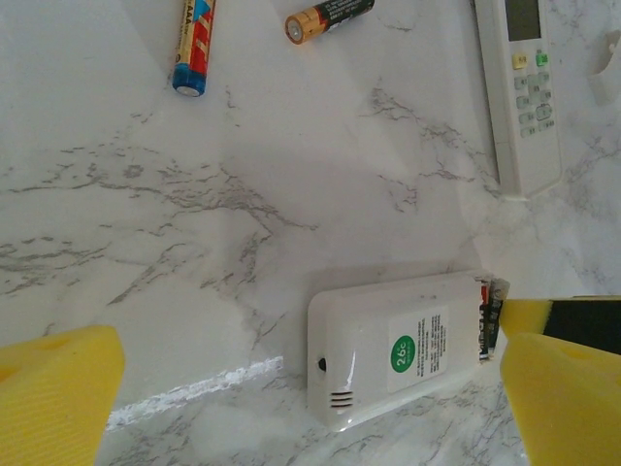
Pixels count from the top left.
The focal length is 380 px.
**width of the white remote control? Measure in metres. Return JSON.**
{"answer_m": 0.055}

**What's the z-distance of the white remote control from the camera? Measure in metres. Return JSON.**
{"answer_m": 0.160}

